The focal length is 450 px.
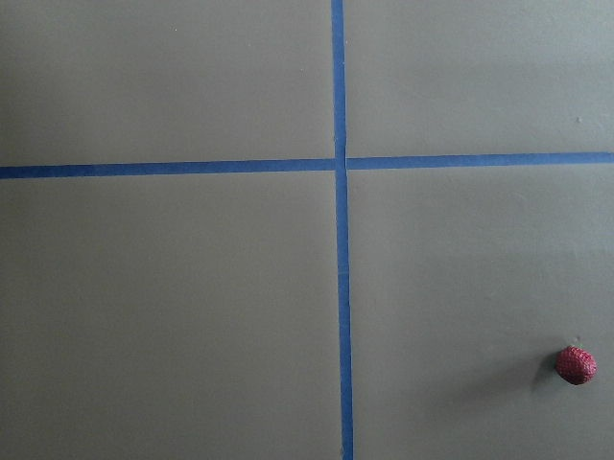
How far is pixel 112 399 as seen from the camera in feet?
1.25

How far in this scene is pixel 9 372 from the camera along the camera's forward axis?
0.38m

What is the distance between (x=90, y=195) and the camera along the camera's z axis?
0.37 metres

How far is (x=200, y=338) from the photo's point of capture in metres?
0.38

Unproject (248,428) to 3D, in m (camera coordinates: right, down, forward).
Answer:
(-0.051, 0.170, 0.387)

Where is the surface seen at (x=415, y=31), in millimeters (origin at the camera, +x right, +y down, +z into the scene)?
(90, -168, 372)

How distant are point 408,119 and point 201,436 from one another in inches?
12.77

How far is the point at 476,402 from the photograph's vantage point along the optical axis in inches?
15.44

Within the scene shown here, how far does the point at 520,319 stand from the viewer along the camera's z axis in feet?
1.28

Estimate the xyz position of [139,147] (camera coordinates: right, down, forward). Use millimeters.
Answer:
(-139, -71, 371)

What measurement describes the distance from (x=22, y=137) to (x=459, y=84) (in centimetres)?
36.5

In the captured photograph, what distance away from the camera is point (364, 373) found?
0.39m

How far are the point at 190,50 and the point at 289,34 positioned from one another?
0.08m

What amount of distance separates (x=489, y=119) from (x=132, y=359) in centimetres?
36.6

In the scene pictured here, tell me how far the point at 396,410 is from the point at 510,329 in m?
0.12

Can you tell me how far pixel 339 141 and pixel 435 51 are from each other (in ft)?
0.36

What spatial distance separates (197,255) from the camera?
37.7cm

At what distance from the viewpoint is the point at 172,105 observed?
1.213 feet
